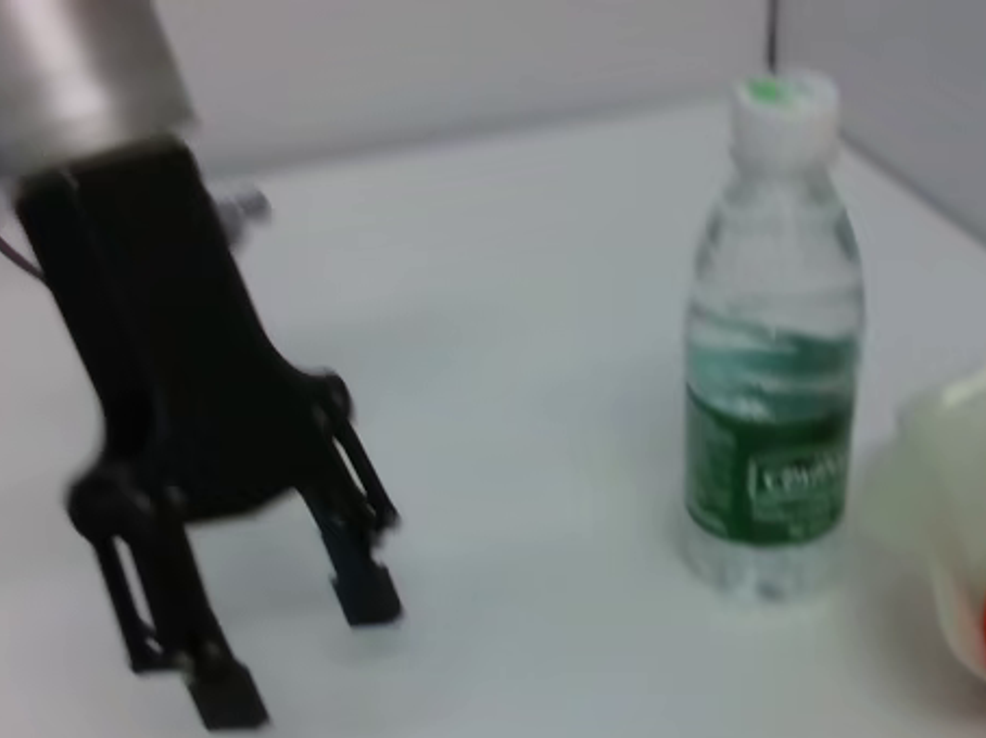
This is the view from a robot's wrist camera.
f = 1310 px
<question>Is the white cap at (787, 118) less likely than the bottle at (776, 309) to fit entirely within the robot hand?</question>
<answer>No.</answer>
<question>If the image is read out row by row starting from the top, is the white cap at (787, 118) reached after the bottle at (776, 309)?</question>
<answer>No.</answer>
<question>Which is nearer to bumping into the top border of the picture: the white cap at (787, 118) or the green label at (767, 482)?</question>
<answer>The white cap.</answer>
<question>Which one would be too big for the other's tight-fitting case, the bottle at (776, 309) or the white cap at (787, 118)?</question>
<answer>The bottle.</answer>
